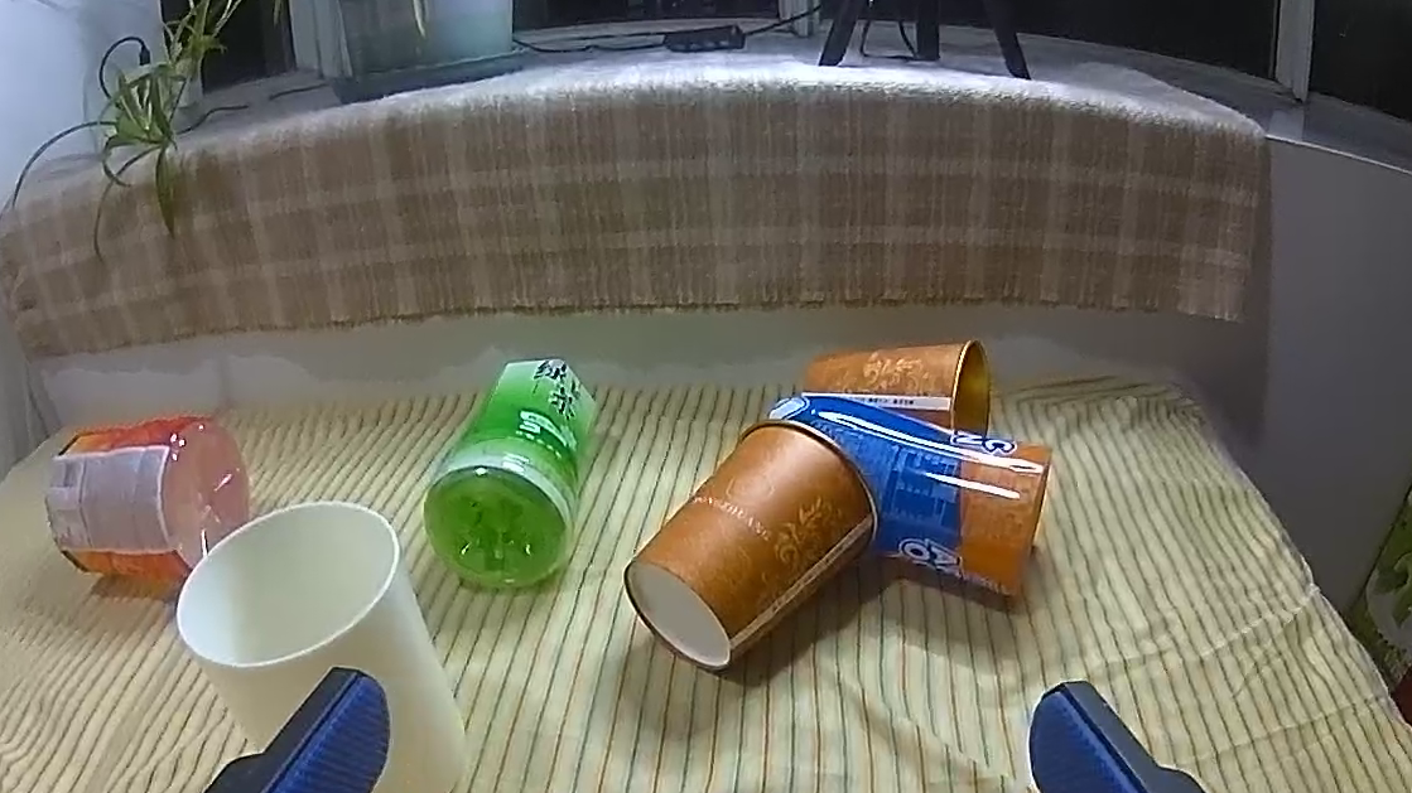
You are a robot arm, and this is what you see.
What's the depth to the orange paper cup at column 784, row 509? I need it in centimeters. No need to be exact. 29 centimeters.
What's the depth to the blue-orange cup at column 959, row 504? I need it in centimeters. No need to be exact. 29 centimeters.
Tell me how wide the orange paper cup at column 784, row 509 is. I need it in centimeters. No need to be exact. 6 centimeters.
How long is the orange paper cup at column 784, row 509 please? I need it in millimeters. 101 millimeters.
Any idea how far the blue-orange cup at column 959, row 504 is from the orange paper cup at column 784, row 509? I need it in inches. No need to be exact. 3 inches.
